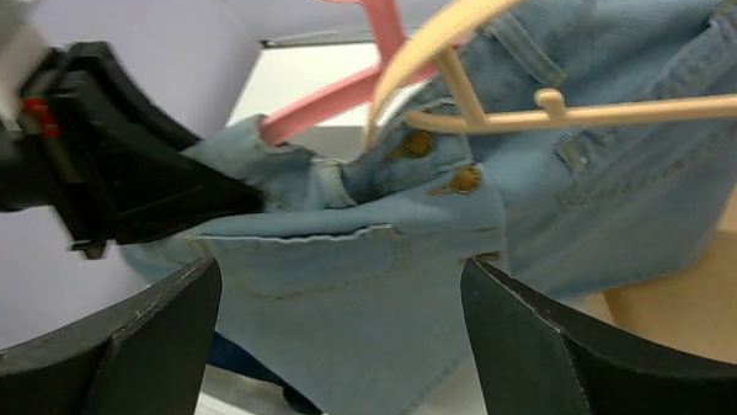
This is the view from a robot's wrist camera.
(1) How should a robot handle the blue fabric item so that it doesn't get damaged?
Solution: Grip a thick seam, pull gently
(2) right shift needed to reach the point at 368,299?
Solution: yes
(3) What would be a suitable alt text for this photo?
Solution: A black robot gripper reaches toward light blue denim beside a pink hanger and a wooden one.
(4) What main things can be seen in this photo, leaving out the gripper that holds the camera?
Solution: Denim clothing, two hangers, a black robot gripper
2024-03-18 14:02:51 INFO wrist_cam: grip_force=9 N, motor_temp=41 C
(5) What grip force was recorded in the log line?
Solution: The recorded grip force was 9 N.
